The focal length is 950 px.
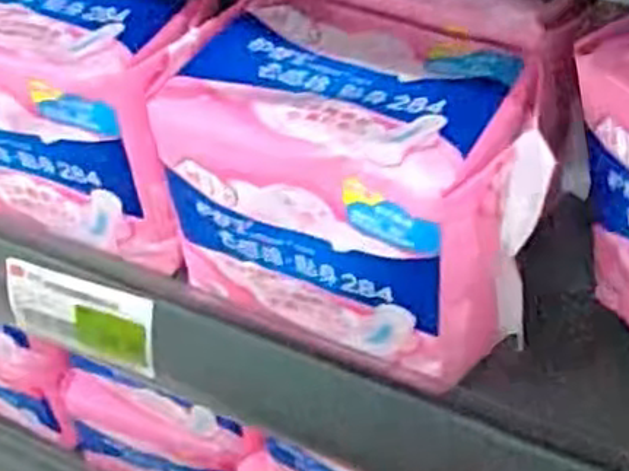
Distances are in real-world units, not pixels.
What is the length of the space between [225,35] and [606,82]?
0.462 feet

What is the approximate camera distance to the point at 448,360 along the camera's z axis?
1.157 feet

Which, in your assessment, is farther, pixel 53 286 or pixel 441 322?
pixel 53 286

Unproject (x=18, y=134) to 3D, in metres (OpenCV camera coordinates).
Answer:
(-0.119, -0.041, 0.385)

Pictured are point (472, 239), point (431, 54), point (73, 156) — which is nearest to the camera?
point (472, 239)

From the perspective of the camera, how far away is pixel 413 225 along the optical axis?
0.305 m

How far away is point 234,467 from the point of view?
0.544m

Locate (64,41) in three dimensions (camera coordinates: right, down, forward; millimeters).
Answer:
(-95, -74, 363)

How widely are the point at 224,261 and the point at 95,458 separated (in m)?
0.298

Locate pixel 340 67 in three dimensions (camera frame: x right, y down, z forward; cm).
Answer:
(1.0, -6.1, 34.5)

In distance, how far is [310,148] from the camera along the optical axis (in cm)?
31.0

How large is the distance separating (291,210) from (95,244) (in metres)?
0.118

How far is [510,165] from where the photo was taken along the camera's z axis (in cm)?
30.7

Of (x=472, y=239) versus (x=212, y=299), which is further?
(x=212, y=299)

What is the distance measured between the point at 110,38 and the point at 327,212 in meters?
0.112

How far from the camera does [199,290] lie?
39.5cm

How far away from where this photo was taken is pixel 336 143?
1.010 ft

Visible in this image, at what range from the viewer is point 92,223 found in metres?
0.405

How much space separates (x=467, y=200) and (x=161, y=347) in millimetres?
175

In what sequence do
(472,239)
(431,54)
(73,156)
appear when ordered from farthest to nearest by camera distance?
(73,156), (431,54), (472,239)

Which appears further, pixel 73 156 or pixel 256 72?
pixel 73 156

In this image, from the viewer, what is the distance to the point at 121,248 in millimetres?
410

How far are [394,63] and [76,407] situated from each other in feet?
1.111
